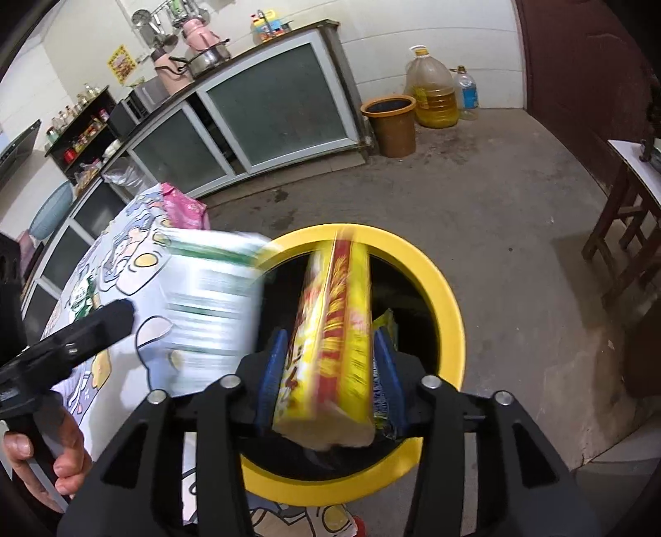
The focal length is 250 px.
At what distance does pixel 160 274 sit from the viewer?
340 mm

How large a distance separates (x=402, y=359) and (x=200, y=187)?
1663 millimetres

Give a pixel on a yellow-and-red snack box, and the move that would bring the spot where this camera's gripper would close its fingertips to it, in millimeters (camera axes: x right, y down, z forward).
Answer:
(339, 331), offset (3, -10, -25)

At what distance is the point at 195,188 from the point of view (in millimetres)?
1418

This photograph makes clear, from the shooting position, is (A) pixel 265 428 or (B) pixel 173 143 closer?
(A) pixel 265 428

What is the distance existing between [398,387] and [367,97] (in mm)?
1710

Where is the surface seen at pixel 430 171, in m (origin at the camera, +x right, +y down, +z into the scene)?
(0.445, -0.431, 1.013)

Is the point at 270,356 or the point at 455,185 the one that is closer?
the point at 270,356

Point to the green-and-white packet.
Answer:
(211, 306)

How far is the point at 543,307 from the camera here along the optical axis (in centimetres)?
54.1

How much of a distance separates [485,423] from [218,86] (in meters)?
1.30

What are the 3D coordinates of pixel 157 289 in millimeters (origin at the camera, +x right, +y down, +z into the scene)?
(-257, 32, 311)

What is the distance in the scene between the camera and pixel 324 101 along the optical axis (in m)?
0.93

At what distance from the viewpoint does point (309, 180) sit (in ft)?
4.16

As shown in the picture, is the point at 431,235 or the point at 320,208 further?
the point at 320,208

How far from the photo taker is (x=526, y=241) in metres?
0.67

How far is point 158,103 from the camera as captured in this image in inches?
44.61

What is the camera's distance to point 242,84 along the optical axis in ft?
2.79

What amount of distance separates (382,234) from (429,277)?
6.7cm
